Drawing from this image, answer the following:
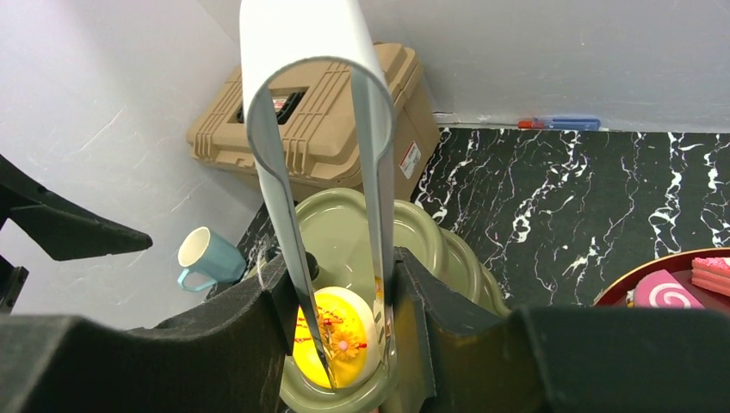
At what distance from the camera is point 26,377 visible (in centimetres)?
3.0

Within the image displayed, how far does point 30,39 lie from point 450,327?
760 millimetres

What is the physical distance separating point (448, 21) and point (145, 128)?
0.57 metres

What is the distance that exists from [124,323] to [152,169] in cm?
30.2

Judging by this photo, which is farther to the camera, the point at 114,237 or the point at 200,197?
the point at 200,197

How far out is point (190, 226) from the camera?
2.577 ft

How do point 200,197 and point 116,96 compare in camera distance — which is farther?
point 200,197

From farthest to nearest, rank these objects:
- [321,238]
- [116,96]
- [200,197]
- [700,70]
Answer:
[200,197], [116,96], [700,70], [321,238]

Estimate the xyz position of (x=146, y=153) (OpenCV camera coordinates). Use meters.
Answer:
(-0.413, -0.107, 0.699)

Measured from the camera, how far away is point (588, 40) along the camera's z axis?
470 millimetres

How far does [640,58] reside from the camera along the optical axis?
17.94 inches

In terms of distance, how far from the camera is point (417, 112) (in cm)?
59.5

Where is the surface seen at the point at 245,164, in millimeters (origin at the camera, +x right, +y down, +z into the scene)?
(-199, -76, 619)

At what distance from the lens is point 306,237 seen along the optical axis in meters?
0.36

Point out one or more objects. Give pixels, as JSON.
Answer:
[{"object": "yellow pastry", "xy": [336, 345]}]

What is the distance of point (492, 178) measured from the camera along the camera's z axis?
0.59 meters

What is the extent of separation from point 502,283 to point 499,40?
0.34m

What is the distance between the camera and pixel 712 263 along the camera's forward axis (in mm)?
371
